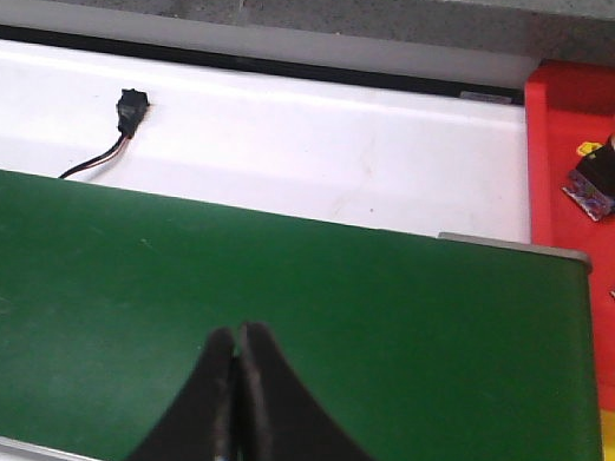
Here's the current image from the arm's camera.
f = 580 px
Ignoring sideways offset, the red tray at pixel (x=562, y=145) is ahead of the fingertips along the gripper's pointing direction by 12.6 inches.
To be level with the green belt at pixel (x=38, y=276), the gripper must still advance 7.5 inches.
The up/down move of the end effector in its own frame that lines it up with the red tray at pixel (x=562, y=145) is 1.3 inches down.
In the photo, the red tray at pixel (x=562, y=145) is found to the right of the gripper.
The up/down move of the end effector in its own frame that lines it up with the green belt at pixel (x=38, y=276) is 2.9 inches down.
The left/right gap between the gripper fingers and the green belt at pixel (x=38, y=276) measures 4.4 inches to the left.
